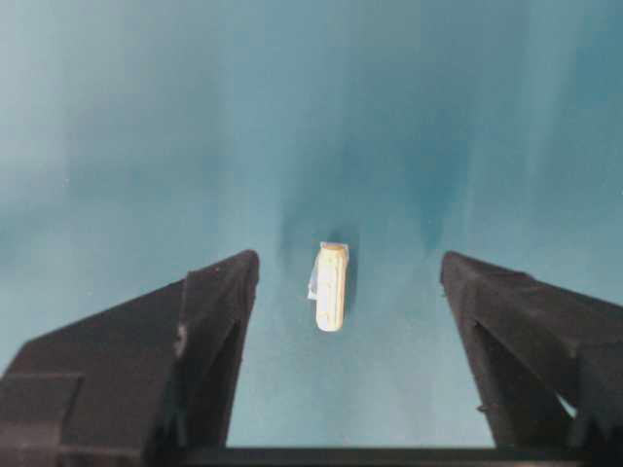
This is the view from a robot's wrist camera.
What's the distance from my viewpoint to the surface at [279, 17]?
The camera depth at the surface at [279, 17] is 145mm.
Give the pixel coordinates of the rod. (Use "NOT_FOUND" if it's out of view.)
[331, 286]
